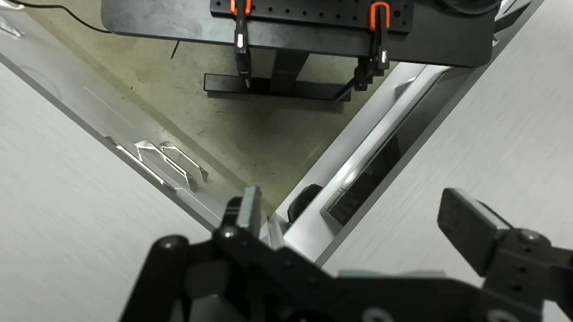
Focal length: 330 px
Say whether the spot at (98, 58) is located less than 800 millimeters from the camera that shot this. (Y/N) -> N.
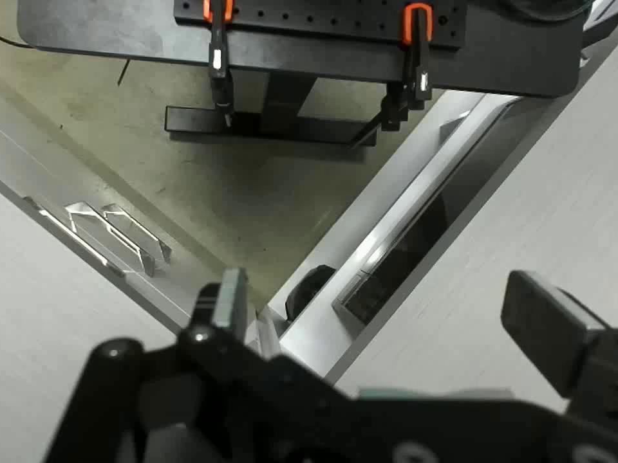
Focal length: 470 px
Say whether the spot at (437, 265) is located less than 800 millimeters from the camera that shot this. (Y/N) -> Y.
